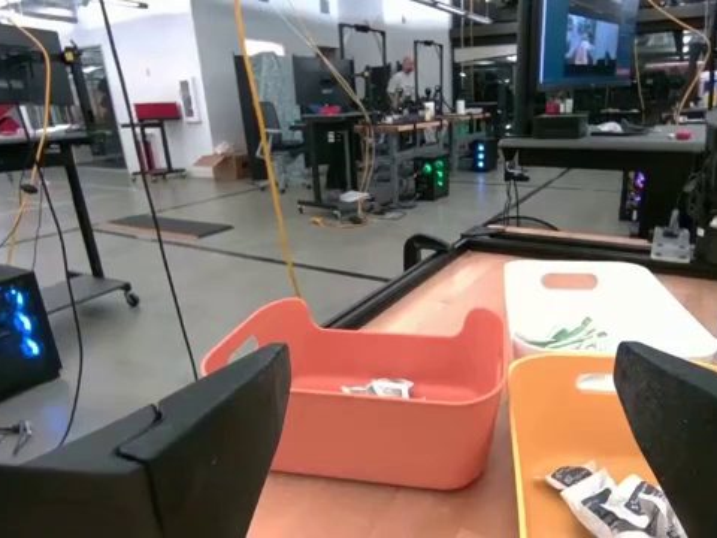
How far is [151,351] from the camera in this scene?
2.076 metres

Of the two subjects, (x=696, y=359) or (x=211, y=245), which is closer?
(x=696, y=359)

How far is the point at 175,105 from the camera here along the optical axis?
16.180ft

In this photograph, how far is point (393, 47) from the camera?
472.5 cm

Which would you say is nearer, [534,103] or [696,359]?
[696,359]

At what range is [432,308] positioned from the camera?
1.967ft

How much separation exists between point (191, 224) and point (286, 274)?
1.405 metres

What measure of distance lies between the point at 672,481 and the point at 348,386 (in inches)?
13.90

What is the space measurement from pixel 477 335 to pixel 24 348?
2.000m

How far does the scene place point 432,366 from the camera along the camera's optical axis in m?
0.417

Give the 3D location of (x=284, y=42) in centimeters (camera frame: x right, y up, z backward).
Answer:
(-68.0, 211.7, -461.3)

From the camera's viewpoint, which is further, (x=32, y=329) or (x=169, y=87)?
(x=169, y=87)

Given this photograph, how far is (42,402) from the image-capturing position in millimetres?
1798

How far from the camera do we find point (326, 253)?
302.2cm

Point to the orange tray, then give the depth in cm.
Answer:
(372,411), 28.9 cm

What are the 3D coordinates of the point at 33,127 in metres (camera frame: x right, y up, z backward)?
(-1.449, 0.633, -2.310)

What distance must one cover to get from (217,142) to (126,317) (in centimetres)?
295.9

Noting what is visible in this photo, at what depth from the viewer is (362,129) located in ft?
12.264
